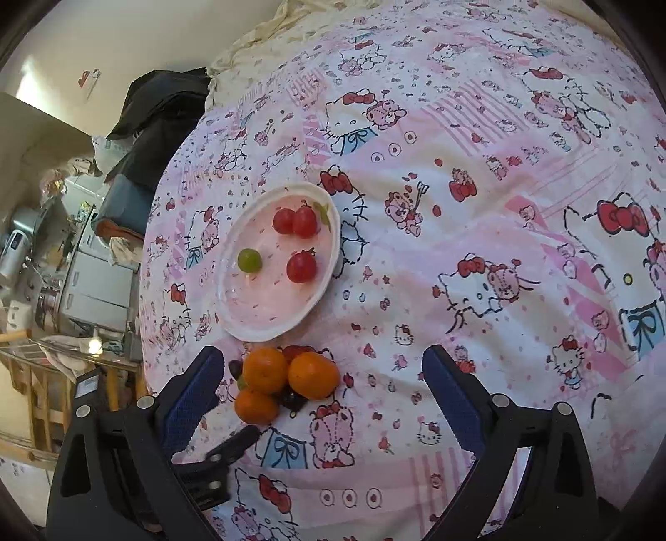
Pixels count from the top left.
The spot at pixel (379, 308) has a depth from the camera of 0.21 meters.
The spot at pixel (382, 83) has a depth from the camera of 0.29 meters.
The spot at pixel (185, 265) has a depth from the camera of 0.41 meters.
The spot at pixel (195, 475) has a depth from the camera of 0.13 meters.
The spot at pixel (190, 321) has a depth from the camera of 0.38 meters.
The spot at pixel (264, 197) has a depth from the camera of 0.34 meters.
